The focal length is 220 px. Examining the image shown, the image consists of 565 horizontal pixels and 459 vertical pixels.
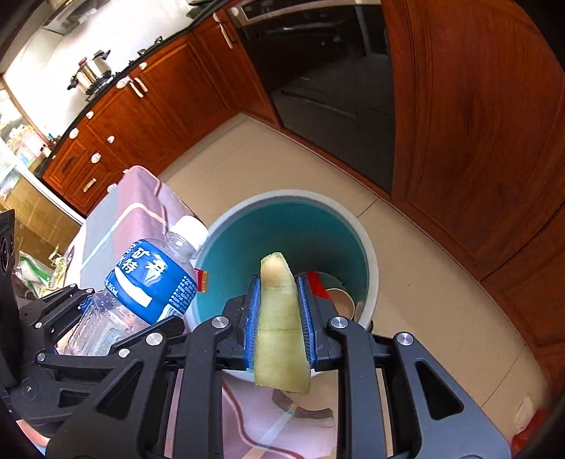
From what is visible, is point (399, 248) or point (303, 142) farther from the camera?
point (303, 142)

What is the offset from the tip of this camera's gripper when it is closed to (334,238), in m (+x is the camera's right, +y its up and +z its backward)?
(0.072, 0.022, -0.153)

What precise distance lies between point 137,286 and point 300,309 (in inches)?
3.90

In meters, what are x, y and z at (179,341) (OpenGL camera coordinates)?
(-0.038, -0.044, -0.068)

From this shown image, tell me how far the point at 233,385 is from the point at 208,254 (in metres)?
0.185

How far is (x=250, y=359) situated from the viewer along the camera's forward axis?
6.8cm

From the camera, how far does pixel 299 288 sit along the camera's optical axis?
11.1cm

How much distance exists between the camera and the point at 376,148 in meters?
0.490

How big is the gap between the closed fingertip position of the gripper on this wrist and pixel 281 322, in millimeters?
23

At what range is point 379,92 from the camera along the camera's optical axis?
340 millimetres

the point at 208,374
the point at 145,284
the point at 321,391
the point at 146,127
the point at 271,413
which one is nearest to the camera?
the point at 208,374

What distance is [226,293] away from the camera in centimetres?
32.7

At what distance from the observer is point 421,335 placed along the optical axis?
0.452 metres

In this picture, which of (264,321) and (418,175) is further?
(418,175)

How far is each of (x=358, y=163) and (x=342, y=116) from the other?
167mm

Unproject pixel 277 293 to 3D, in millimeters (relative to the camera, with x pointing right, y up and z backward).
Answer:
(-1, -36, -115)

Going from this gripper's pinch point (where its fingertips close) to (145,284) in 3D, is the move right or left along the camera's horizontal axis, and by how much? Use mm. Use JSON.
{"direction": "left", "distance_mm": 84}

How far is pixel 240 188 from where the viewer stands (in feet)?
3.220

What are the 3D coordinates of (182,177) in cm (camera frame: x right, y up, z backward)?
(-60.4, 30.9, -123.2)

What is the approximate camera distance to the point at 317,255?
362mm

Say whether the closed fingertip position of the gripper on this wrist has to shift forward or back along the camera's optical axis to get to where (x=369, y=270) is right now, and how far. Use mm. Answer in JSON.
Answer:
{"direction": "forward", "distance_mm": 64}

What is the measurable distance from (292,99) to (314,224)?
0.582 metres

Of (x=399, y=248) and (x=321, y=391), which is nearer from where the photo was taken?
(x=321, y=391)

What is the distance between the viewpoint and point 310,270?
0.409 m

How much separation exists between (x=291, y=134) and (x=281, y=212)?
71.4cm

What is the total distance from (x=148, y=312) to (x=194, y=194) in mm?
1077

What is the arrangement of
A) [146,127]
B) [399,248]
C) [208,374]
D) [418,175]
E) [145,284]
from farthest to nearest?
[146,127] → [399,248] → [418,175] → [145,284] → [208,374]
